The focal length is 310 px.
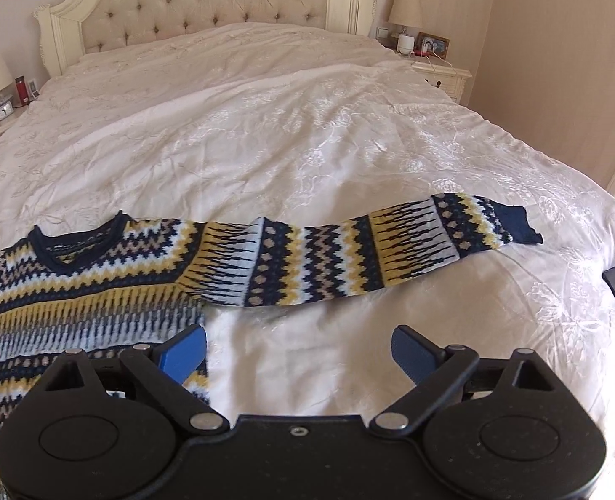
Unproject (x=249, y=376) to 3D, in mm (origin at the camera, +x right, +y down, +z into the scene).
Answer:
(-58, 127, 292)

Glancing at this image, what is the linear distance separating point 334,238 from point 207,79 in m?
0.796

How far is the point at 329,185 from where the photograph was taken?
0.485 metres

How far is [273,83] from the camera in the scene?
80.0cm

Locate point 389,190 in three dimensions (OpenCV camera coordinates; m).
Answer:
(0.117, -0.086, 0.432)

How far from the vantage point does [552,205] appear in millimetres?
370

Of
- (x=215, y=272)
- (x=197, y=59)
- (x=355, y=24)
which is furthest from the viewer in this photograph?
(x=355, y=24)

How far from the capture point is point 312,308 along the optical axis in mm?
344

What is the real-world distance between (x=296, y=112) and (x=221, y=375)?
0.599 meters

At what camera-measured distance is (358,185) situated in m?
0.484

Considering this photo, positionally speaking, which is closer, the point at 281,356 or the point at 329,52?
the point at 281,356

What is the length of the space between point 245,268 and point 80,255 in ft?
0.837

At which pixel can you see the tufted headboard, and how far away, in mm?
(204, 18), 1188 mm

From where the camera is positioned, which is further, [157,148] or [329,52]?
[329,52]

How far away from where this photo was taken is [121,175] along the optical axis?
1.572ft

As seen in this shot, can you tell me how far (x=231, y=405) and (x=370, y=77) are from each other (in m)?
1.009

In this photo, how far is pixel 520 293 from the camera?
25.8 cm

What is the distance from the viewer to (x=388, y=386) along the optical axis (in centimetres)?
26.9

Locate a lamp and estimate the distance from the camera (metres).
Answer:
[404, 10], 1.305 metres
